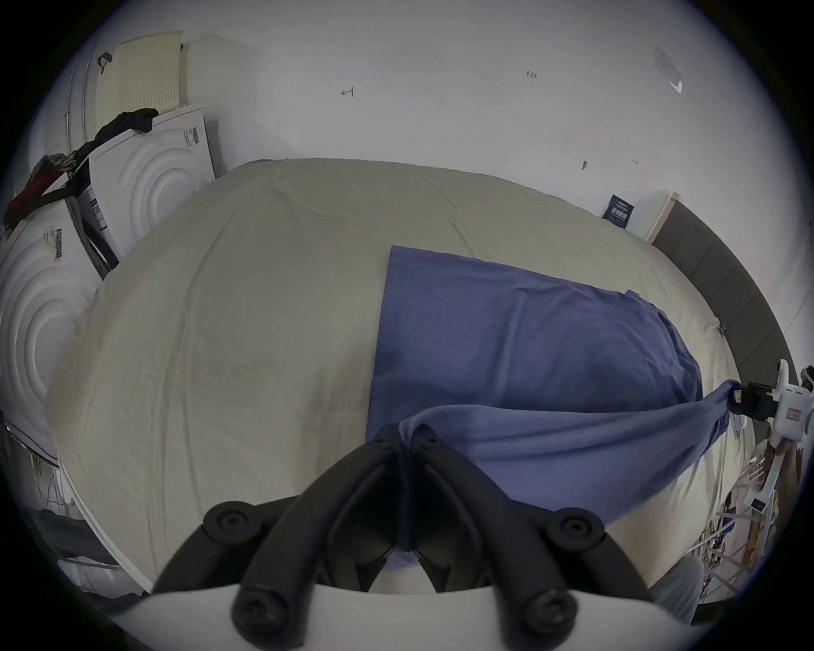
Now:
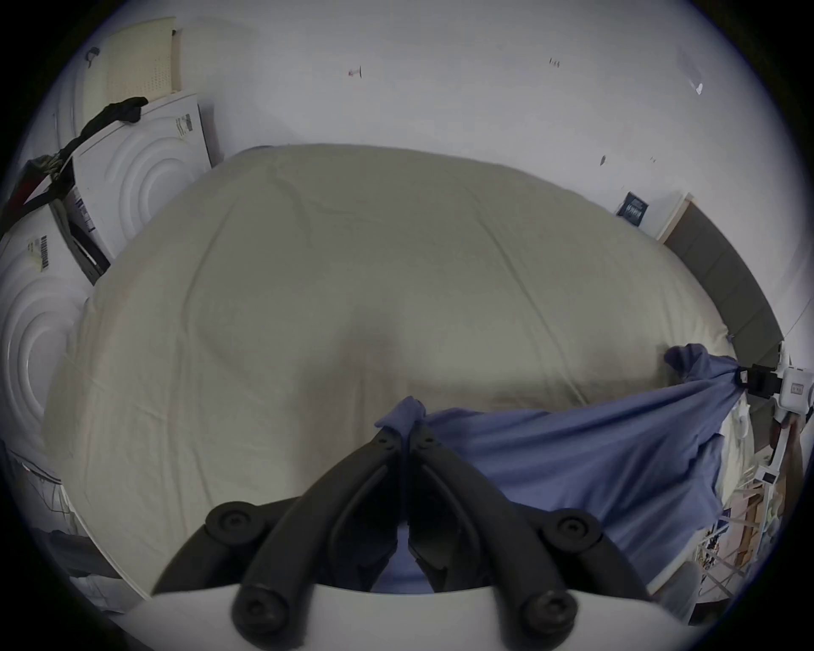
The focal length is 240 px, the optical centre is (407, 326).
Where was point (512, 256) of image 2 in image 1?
[481, 250]
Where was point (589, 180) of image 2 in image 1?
[571, 185]
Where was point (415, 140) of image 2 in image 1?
[403, 154]
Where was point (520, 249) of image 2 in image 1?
[490, 245]
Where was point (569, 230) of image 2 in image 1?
[543, 229]
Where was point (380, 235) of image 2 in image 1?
[362, 234]
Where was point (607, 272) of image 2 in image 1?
[579, 265]
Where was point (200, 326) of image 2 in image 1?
[205, 307]
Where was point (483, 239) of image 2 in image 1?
[454, 237]
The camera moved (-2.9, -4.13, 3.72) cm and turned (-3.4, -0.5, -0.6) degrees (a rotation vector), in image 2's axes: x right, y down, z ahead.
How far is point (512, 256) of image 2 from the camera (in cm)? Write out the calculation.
Match in image 1: (481, 250)
Lens distortion: too large to triangulate
Estimated depth ≈ 32.0 cm
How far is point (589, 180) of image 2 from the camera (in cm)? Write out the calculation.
Match in image 1: (571, 185)
Lens distortion: too large to triangulate
Estimated depth ≈ 67.5 cm
